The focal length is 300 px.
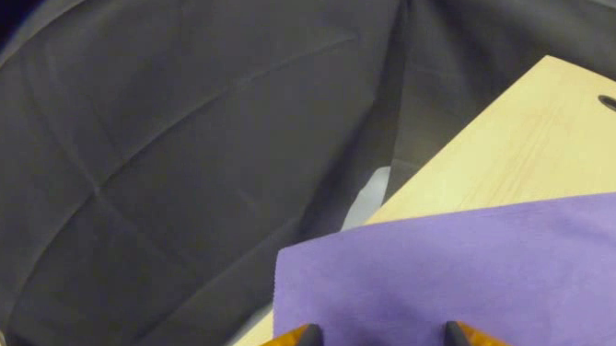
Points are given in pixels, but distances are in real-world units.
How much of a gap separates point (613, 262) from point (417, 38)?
79.0 cm

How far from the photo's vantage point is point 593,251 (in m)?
0.118

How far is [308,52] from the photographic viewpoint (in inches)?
22.52

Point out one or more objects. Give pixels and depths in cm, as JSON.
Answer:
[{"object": "black booth cloth", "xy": [185, 137], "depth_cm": 49.5}]

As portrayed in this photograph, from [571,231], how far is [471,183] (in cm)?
9.0

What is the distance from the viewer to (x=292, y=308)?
6.08 inches

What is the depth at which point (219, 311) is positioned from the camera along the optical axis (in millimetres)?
669

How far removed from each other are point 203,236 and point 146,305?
0.769 feet

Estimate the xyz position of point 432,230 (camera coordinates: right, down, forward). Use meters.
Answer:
(0.078, 0.041, 0.171)

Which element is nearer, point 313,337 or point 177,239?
point 313,337

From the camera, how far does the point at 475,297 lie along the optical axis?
5.02 inches

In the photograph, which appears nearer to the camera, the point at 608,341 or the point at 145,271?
the point at 608,341

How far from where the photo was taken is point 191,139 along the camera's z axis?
1.650 feet

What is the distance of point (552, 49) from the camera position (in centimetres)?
42.9

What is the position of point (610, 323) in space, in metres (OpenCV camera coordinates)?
(0.169, 0.094, 0.077)

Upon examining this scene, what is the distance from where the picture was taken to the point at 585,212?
14.3 cm

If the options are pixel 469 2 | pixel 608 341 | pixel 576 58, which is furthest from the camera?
pixel 469 2

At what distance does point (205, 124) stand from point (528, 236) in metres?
0.512
